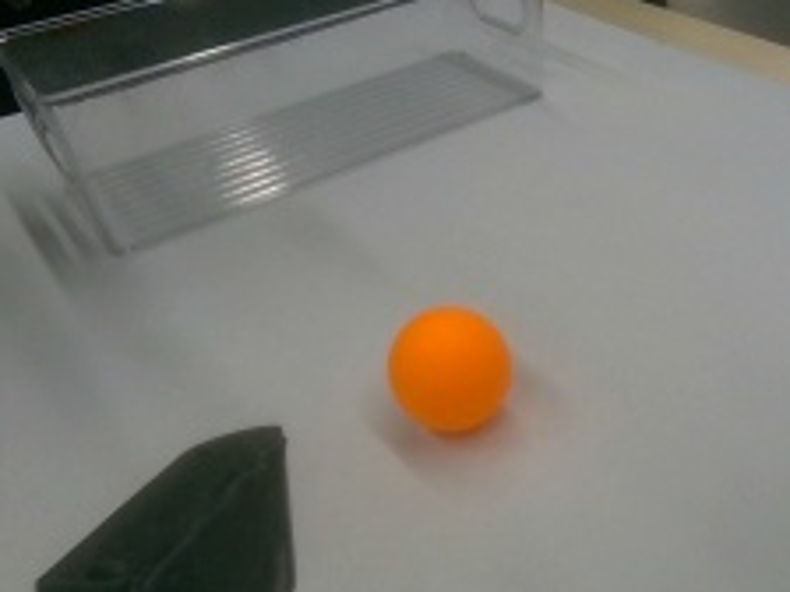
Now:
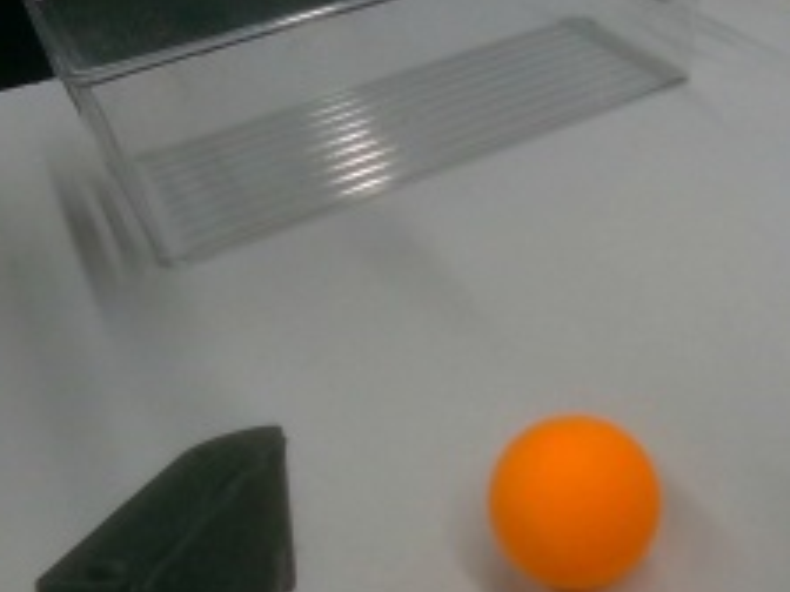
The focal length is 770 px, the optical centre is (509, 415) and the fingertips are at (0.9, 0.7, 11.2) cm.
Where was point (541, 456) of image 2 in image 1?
[423, 333]
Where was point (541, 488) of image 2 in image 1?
[426, 360]
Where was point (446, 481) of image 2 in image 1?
[359, 383]
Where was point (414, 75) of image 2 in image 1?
[317, 98]
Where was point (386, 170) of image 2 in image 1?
[297, 174]
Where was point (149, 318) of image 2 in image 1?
[107, 297]
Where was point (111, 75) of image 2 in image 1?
[72, 96]
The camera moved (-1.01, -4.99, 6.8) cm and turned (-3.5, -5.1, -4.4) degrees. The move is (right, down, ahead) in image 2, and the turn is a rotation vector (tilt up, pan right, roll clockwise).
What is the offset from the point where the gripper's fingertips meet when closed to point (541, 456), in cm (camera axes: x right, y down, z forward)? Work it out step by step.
Same point in image 1: (423, 333)
Lens distortion: small
With the camera's turn undone = (423, 333) rotated by (3.5, 5.1, 4.4) degrees = (500, 282)
Parallax in y = 282 - 456 = -174 px
Pixels from centre = 282 - 415 = -133 px
Depth = (focal length * move down - pixels from centre * move ahead) / parallax = (770 * (-4.99) - (-133) * 6.8) / (-174) = (-3842.3 - (-904.4)) / (-174) = -2937.9 / (-174) = 16.9 cm
Right of the camera = (x - centre x) * depth / focal length = (541 - 509) * 16.9 / 770 = 0.7 cm
Down from the camera = (y - centre y) * depth / focal length = (456 - 415) * 16.9 / 770 = 0.9 cm
Offset = (right, down, depth) - fingertips = (0.7, 0.9, 16.9) - (0.9, 0.7, 11.2) = (-0.2, 0.2, 5.7) cm
Between the fingers? no
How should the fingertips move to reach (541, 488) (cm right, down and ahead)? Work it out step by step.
Same point in image 1: (426, 360)
Lens distortion: small
With the camera's turn undone = (426, 360) rotated by (3.5, 5.1, 4.4) degrees = (501, 309)
Parallax in y = 309 - 488 = -179 px
Pixels from centre = 309 - 415 = -106 px
Depth = (focal length * move down - pixels from centre * move ahead) / parallax = (770 * (-4.99) - (-106) * 6.8) / (-179) = (-3842.3 - (-720.8)) / (-179) = -3121.5 / (-179) = 17.4 cm
Right of the camera = (x - centre x) * depth / focal length = (541 - 509) * 17.4 / 770 = 0.7 cm
Down from the camera = (y - centre y) * depth / focal length = (488 - 415) * 17.4 / 770 = 1.6 cm
Offset = (right, down, depth) - fingertips = (0.7, 1.6, 17.4) - (0.9, 0.7, 11.2) = (-0.2, 0.9, 6.2) cm
Between the fingers? no
